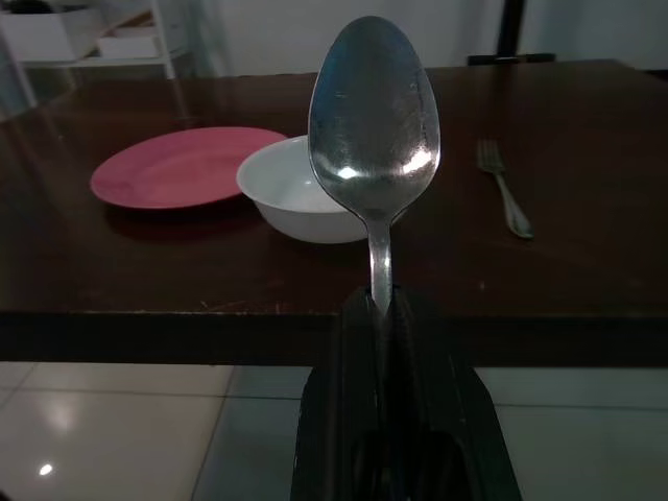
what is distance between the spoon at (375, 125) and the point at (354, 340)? Just about 0.073 m.
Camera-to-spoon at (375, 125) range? Roughly 0.130 m.
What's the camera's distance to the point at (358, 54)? The point at (358, 54) sits about 0.137 m away.
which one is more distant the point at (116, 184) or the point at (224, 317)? It's the point at (116, 184).
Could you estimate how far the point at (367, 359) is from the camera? The camera is 0.077 m from the point at (367, 359).
